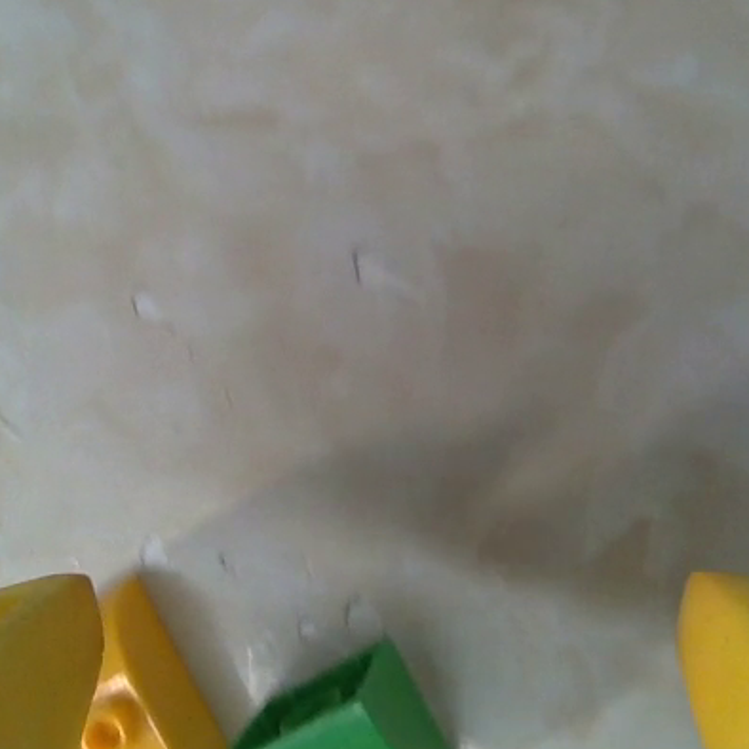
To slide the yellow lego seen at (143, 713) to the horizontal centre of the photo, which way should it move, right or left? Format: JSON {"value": "right"}
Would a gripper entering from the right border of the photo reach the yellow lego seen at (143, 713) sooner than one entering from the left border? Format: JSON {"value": "no"}
